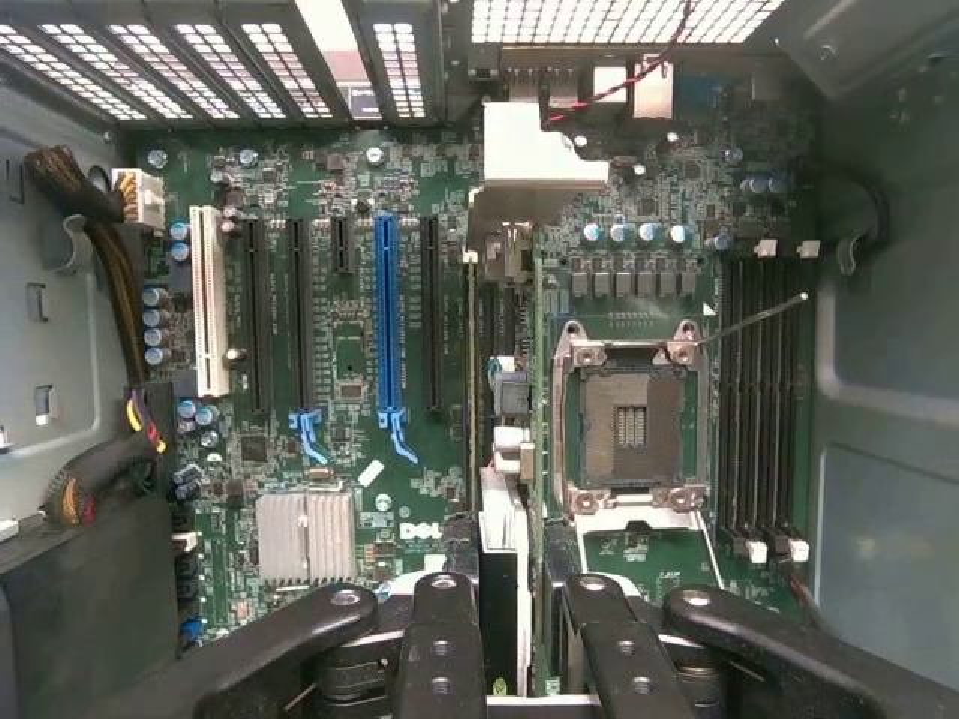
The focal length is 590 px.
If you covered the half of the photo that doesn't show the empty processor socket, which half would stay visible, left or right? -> Right.
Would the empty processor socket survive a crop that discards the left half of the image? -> Yes.
